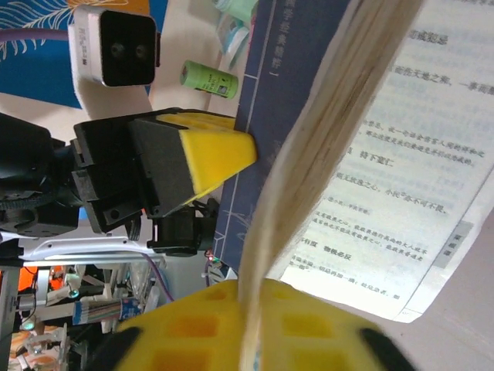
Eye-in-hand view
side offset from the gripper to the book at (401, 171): 7.5cm to the right
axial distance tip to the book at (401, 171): 6.7cm
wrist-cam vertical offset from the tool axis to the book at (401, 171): 1.3cm up
